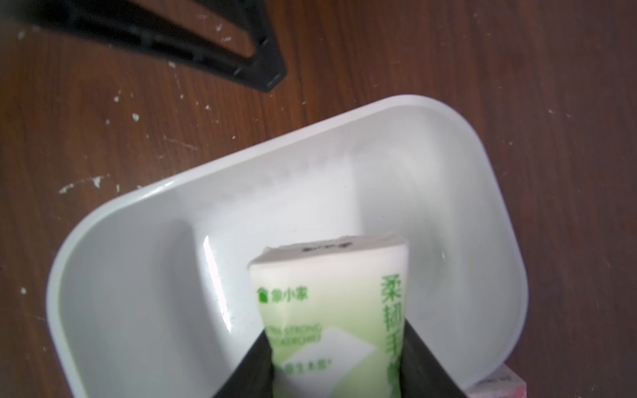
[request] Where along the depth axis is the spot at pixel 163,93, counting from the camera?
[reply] approximately 0.178 metres
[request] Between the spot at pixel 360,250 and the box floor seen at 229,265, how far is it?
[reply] approximately 0.141 metres
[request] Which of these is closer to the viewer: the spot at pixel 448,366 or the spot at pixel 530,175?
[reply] the spot at pixel 448,366
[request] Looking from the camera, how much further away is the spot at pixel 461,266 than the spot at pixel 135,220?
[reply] approximately 0.058 metres
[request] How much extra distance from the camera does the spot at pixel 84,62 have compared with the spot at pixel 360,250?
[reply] approximately 0.106 metres
